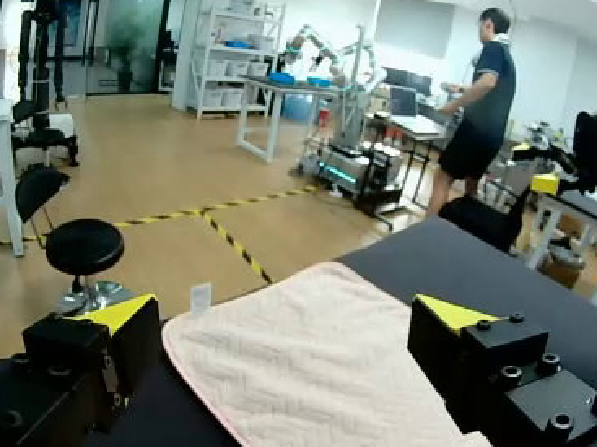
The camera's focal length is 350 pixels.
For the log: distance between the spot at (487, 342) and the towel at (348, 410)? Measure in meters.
0.33 m

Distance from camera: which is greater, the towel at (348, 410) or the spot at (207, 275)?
the spot at (207, 275)

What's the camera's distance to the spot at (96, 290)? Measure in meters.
1.16 m

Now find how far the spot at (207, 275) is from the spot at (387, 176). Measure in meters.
1.63 m

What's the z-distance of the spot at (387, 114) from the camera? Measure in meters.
2.22 m

